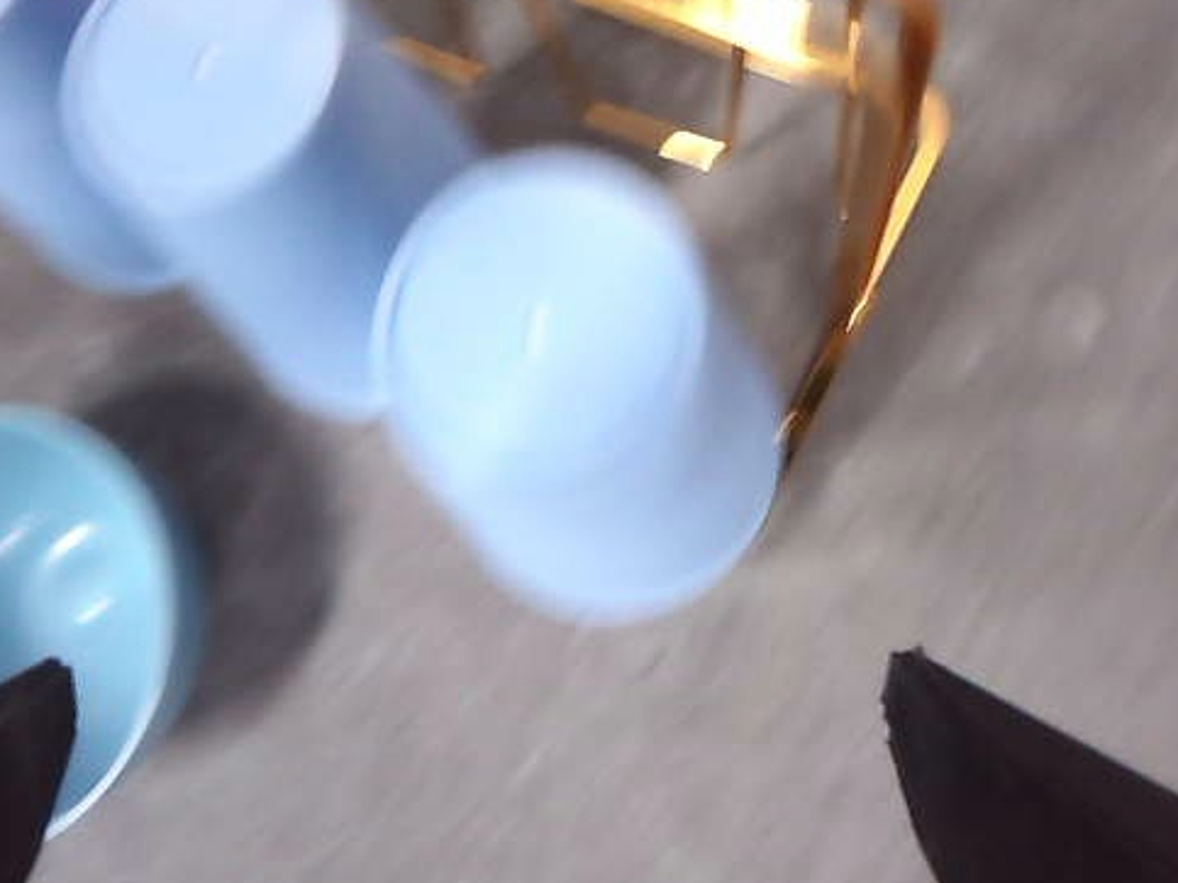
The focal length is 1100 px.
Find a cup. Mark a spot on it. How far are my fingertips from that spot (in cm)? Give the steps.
Where the fingertips would meet: at (486, 692), depth ≈ 12.3 cm
Cup: at (240, 108), depth ≈ 20.4 cm
Ahead = object depth − fingertip depth = 20.4 − 12.3 = 8.1 cm
Right of the fingertips ≈ -4.5 cm
Down from the fingertips ≈ -8.9 cm
Total distance = √(ahead² + right² + down²) = √(8.1² + (-4.5)² + (-8.9)²) = 12.8 cm
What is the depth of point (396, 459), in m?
0.342
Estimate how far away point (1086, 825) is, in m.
0.087
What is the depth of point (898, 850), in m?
0.290
